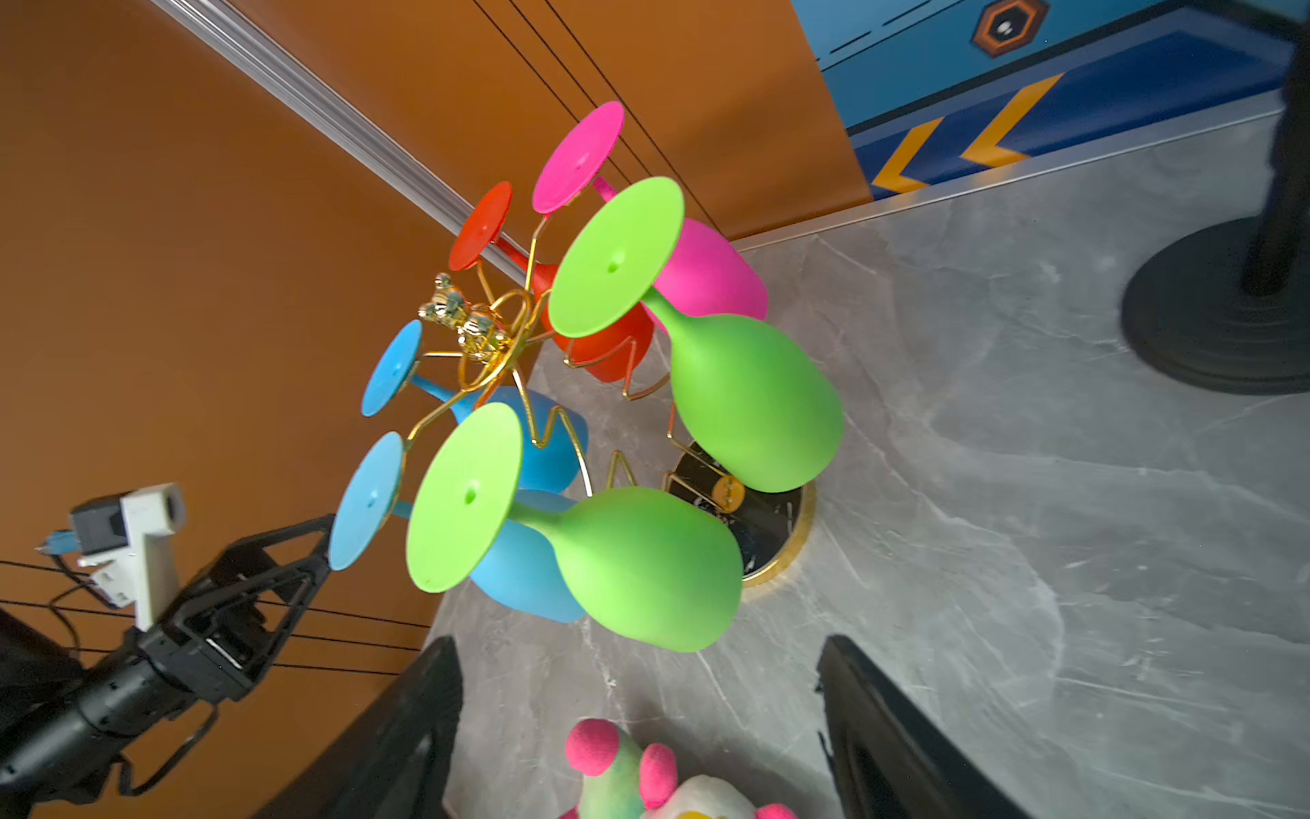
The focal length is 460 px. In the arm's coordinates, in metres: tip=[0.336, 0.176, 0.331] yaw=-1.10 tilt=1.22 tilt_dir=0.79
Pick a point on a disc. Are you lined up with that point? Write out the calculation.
Disc: at (471, 482)
Spot straight below the gripper: (967, 721)
Gap right in the image ~ -0.101 m
Gap up in the image ~ 0.074 m
Image right, in the arm's axes = (cos(yaw), sin(yaw)) = (cos(-1.10), sin(-1.10)) = (0.454, -0.891)
Image up, in the arm's axes = (-sin(yaw), cos(yaw)) = (0.891, 0.454)
Move = gap right * image right + gap up * image up = -0.101 * (0.454, -0.891) + 0.074 * (0.891, 0.454) = (0.020, 0.124) m
New position = tip + move = (0.336, 0.176) + (0.020, 0.124) = (0.356, 0.300) m
Length of the move = sqrt(0.020**2 + 0.124**2) = 0.126 m
Lined up (within 0.02 m)? 0.126 >= 0.02, so no
